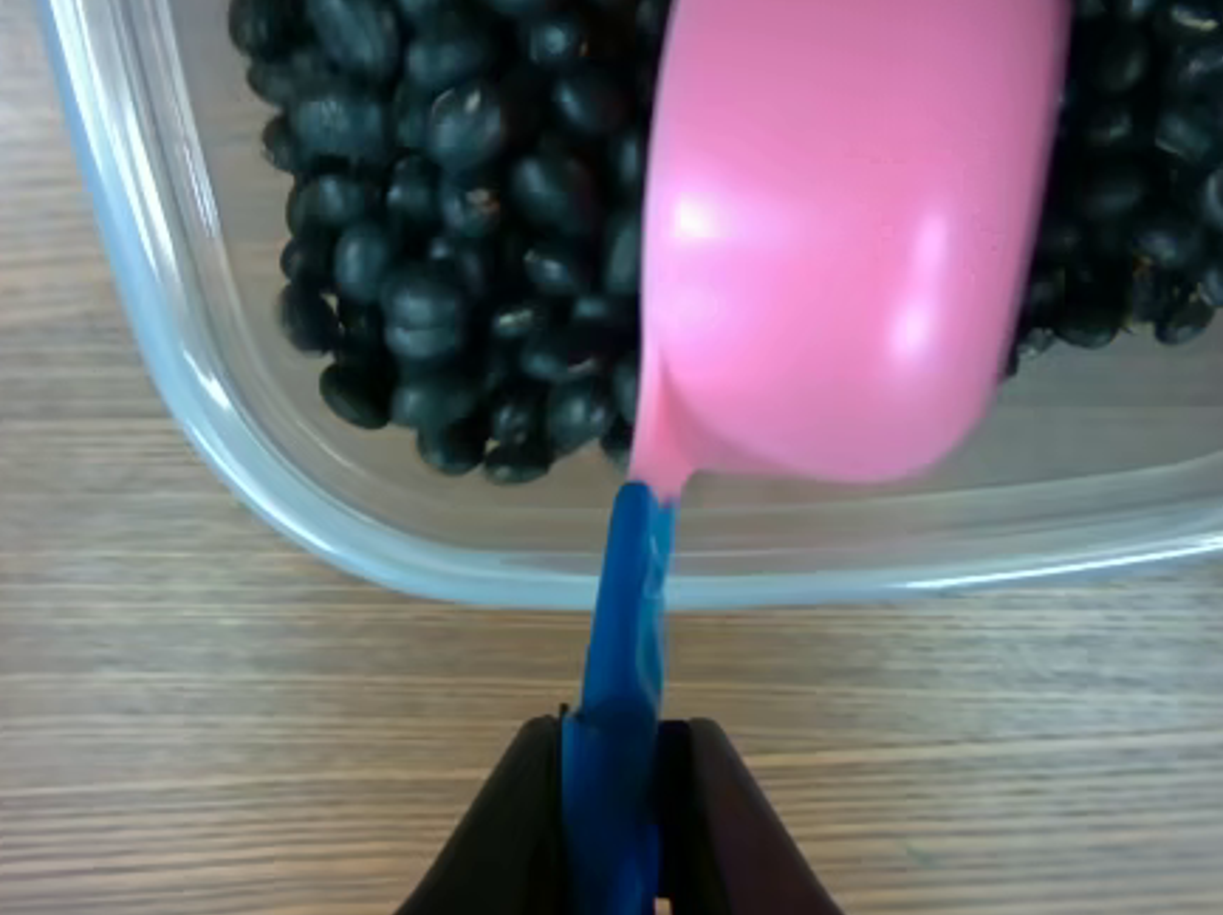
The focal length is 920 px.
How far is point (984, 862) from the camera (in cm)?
24.3
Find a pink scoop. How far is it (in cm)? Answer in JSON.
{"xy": [871, 32], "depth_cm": 9.9}
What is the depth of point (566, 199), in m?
0.106
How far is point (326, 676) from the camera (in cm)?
21.2
